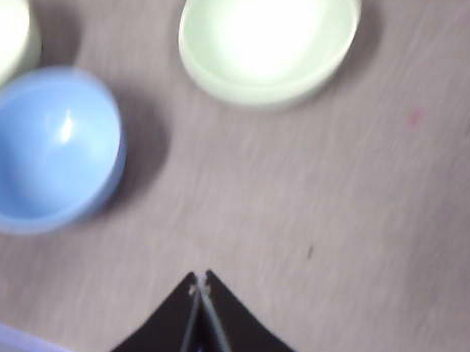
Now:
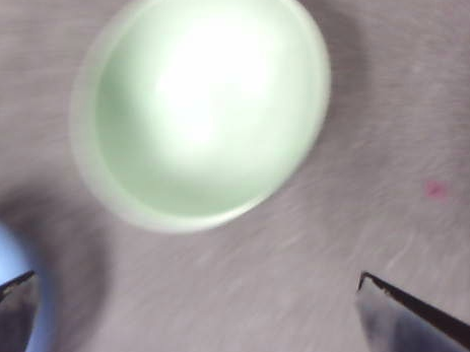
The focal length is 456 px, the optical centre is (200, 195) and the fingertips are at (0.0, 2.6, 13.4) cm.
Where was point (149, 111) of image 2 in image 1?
[219, 37]
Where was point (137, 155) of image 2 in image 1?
[208, 56]
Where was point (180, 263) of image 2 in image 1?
[226, 142]
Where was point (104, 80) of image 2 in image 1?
[193, 10]
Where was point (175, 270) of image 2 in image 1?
[222, 146]
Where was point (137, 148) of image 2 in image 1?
[208, 53]
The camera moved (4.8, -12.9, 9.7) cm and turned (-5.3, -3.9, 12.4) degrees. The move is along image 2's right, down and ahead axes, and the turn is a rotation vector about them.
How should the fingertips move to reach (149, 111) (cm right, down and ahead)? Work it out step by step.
Match in image 1: (219, 37)
Lens distortion: small
Corrected for the turn = (219, 37) rotated by (5.3, 3.9, -12.4) degrees = (211, -16)
Shift in y = -16 - 111 = -127 px
Pixels from centre = -16 - 195 = -211 px
Depth = (focal length · move down - pixels from centre · move ahead) / shift = (456 · (-12.9) - (-211) · 9.7) / (-127) = (-5882.4 - (-2046.7)) / (-127) = -3835.7 / (-127) = 30.2 cm
Right of the camera = (x - centre x) · depth / focal length = (149 - 200) · 30.2 / 456 = -3.4 cm
Down from the camera = (y - centre y) · depth / focal length = (111 - 195) · 30.2 / 456 = -5.6 cm
From the fingertips = (right, down, depth) - fingertips = (-3.4, -5.6, 30.2) - (0.0, 2.6, 13.4) = (-3.4, -8.2, 16.8) cm
Between the fingers? no
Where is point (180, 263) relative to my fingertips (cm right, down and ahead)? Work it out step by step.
Match in image 1: (226, 142)
Lens distortion: small
Corrected for the turn = (226, 142) rotated by (5.3, 3.9, -12.4) degrees = (241, 91)
Shift in y = 91 - 263 = -172 px
Pixels from centre = 91 - 195 = -104 px
Depth = (focal length · move down - pixels from centre · move ahead) / shift = (456 · (-12.9) - (-104) · 9.7) / (-172) = (-5882.4 - (-1008.8)) / (-172) = -4873.6 / (-172) = 28.3 cm
Right of the camera = (x - centre x) · depth / focal length = (180 - 200) · 28.3 / 456 = -1.2 cm
Down from the camera = (y - centre y) · depth / focal length = (263 - 195) · 28.3 / 456 = 4.2 cm
From the fingertips = (right, down, depth) - fingertips = (-1.2, 4.2, 28.3) - (0.0, 2.6, 13.4) = (-1.2, 1.6, 14.9) cm
Between the fingers? no
